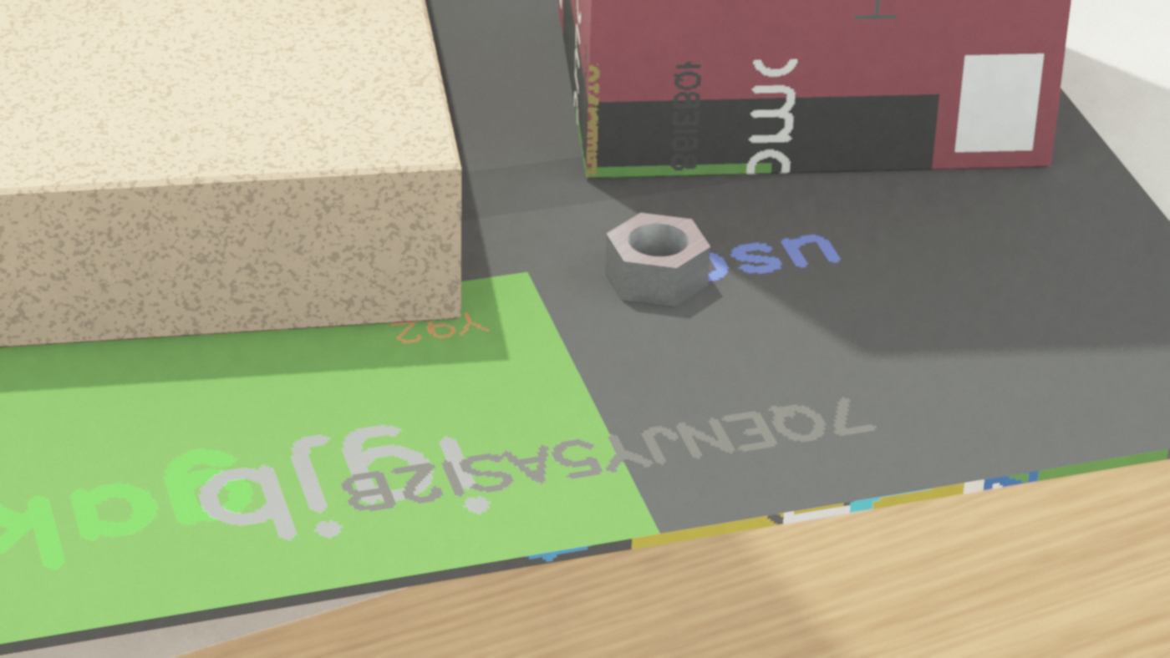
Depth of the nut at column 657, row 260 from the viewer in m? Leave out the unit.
0.560
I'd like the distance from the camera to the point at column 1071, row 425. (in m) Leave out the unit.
0.537
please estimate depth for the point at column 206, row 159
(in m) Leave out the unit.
0.539
